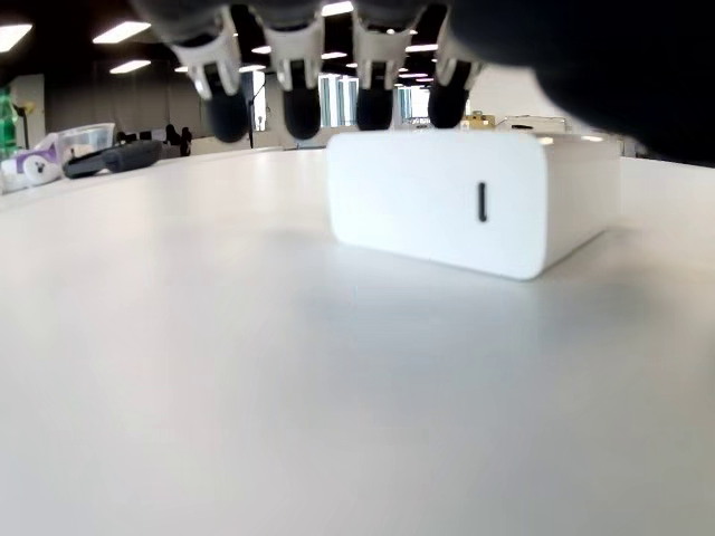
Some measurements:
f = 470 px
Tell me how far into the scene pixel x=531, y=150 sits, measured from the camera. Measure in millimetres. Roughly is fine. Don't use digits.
eighty-seven millimetres
